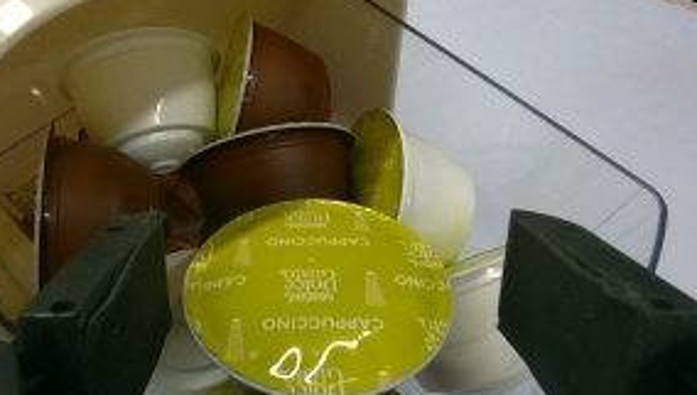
how much behind the spot at (x=374, y=315) is the spot at (x=411, y=155)
A) 0.107 metres
B) 0.053 metres
B
Along the viewing direction, how far away is the spot at (x=234, y=374)?
A) 0.023 metres
B) 0.139 metres
C) 0.077 metres
D) 0.042 metres
C
What's the distance to the spot at (x=695, y=160) from the camera position?
A) 0.207 metres
B) 0.332 metres
C) 0.851 metres
D) 0.531 metres
B
What is the Euclidean distance between the spot at (x=585, y=290) and the yellow-lidded capsule at (x=317, y=298)?
A) 0.022 metres
B) 0.069 metres
C) 0.039 metres
D) 0.012 metres
C
How far into the scene is the yellow-lidded capsule at (x=317, y=298), counting from the camera?
A) 0.036 metres
B) 0.086 metres
C) 0.133 metres
D) 0.056 metres
B
